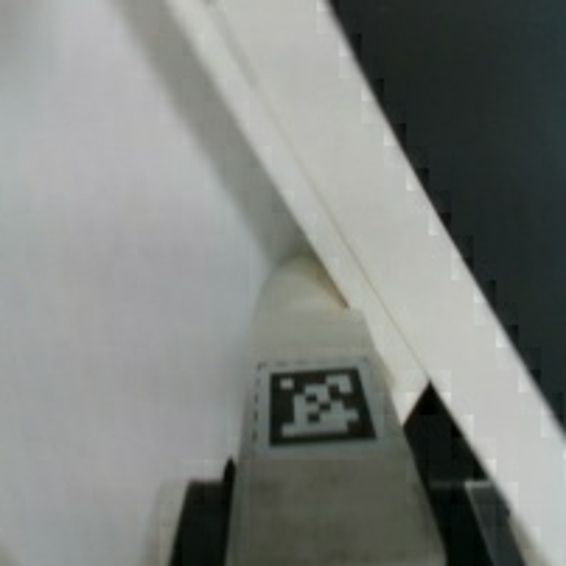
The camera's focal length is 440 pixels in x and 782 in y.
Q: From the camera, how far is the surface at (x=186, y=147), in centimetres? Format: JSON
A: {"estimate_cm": 14.4}
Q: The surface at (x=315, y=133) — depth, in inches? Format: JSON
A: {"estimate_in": 4.5}
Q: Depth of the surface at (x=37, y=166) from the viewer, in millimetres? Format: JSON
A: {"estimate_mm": 143}
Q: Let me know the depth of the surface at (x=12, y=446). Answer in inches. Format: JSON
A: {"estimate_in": 6.2}
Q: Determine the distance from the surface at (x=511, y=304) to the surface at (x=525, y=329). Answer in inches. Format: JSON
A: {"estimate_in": 0.3}
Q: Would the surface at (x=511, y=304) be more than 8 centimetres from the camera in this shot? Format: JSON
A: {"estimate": true}
